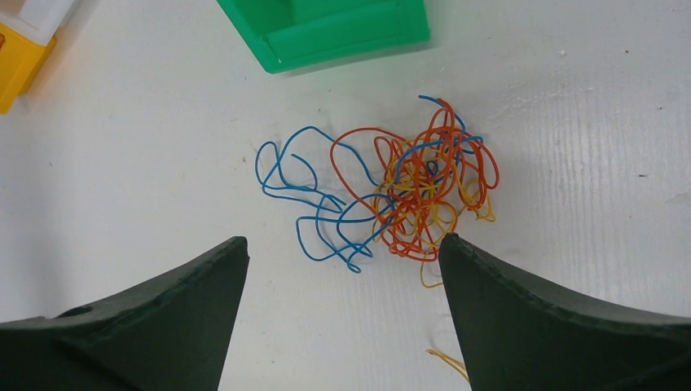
distance camera to the spot at (578, 41): 20.5 centimeters.
the spot at (569, 208) ↔ the spot at (7, 177) distance: 66.5 centimeters.
the spot at (635, 244) range from camera: 20.6 centimeters.
closest between the spot at (431, 25) and the spot at (120, 245): The spot at (431, 25).
the spot at (120, 245) to the spot at (487, 220) dist: 39.6 centimeters.
